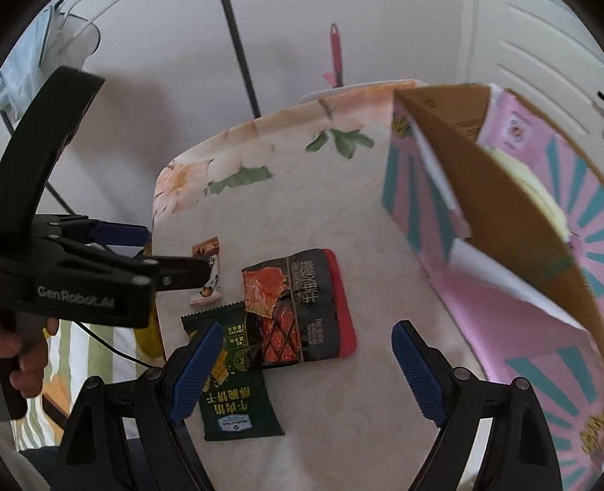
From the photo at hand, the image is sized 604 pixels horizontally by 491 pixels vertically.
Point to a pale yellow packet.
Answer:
(528,187)

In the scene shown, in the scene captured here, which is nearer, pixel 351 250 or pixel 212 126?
pixel 351 250

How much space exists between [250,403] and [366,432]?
2.86 inches

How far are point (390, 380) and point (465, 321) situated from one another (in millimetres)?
61

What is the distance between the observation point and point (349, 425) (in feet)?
0.365

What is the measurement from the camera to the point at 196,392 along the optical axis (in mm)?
72

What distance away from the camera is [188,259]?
12.4cm

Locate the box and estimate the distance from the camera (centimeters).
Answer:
[501,196], 7.4 centimeters

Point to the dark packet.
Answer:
(301, 306)

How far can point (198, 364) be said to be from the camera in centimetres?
7.8

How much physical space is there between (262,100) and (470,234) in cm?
72.8

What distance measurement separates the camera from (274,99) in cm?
65.1

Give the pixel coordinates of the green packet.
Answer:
(234, 387)

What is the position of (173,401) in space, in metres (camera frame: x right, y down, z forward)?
(-0.042, 0.049, 0.056)

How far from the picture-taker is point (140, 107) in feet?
1.521

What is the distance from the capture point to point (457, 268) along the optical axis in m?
0.086

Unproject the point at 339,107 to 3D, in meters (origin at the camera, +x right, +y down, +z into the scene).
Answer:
(0.047, -0.177, 0.268)

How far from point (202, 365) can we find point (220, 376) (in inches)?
2.36

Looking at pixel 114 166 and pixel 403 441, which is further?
pixel 114 166

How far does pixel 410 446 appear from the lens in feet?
0.315

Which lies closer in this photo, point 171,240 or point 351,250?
point 351,250

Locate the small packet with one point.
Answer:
(214, 267)
